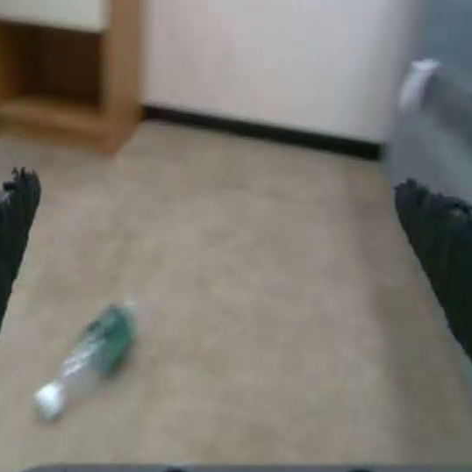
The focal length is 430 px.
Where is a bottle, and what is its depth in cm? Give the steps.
Pixel: (87, 360)
Edge pixels: (71, 352), (106, 378)
Apparent size = √((106 − 71)² + (378 − 352)²) = 44 px
True size ≈ 6.2 cm
Distance = focal length × true size / apparent size = 430 × 6.2 / 44 = 60.6 cm
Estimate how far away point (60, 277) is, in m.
0.799
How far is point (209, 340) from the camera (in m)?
0.705
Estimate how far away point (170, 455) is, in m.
0.544
